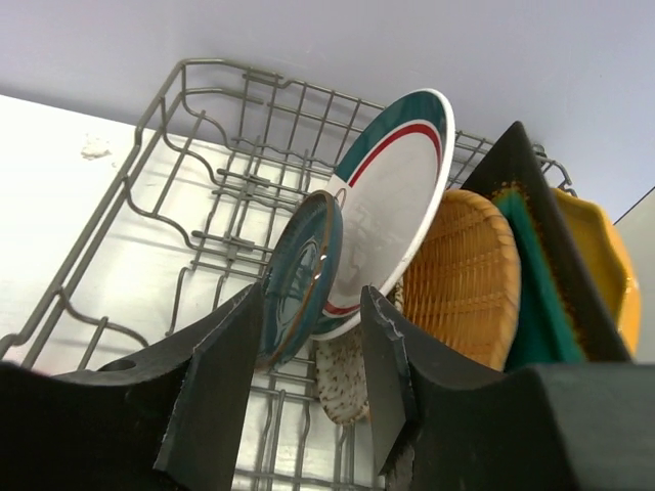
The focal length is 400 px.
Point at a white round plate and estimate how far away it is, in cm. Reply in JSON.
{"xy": [387, 184], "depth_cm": 32.4}
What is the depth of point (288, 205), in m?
0.428
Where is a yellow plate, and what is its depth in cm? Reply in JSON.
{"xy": [599, 242], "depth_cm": 23.4}
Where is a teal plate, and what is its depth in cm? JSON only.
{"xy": [565, 319], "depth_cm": 18.1}
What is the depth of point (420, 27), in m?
0.366
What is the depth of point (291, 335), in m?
0.239
